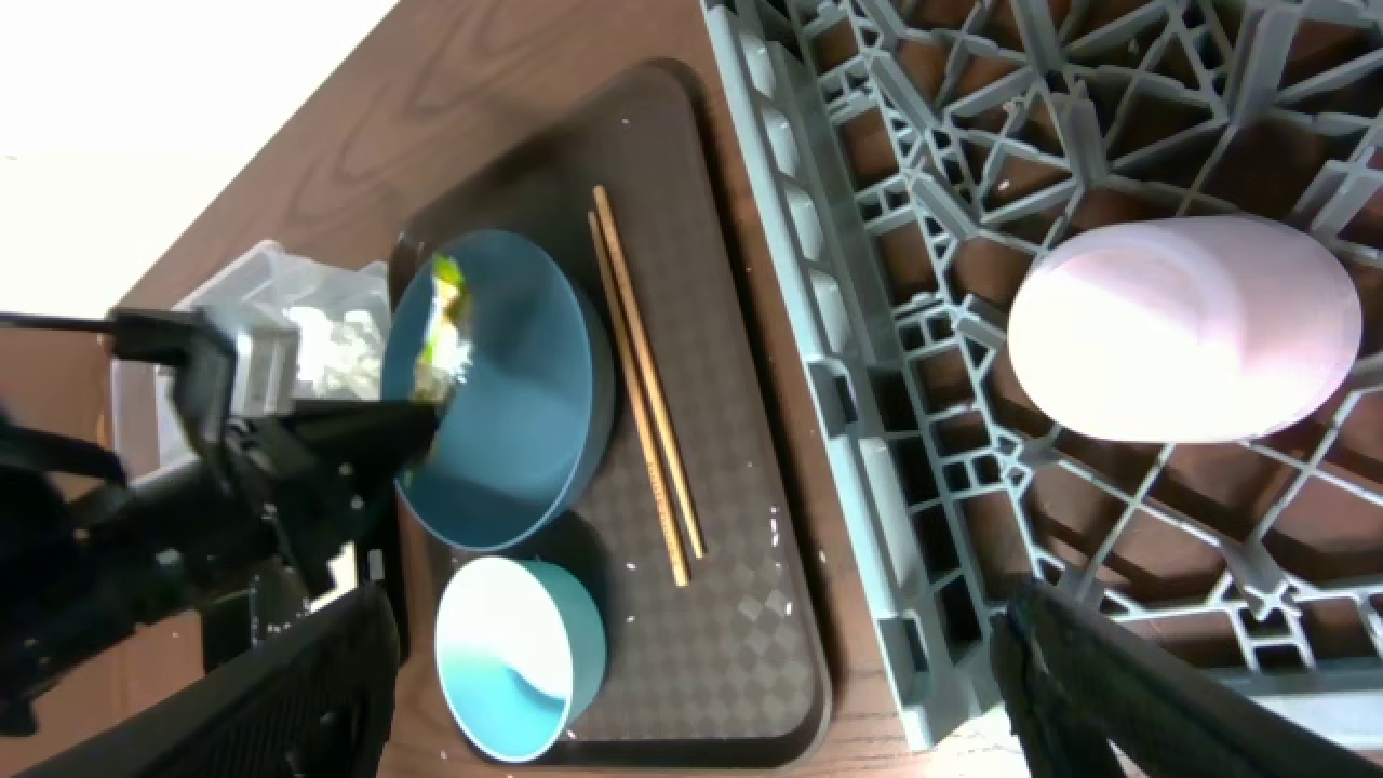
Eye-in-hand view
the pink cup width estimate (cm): 5.8
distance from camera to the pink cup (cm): 16.6
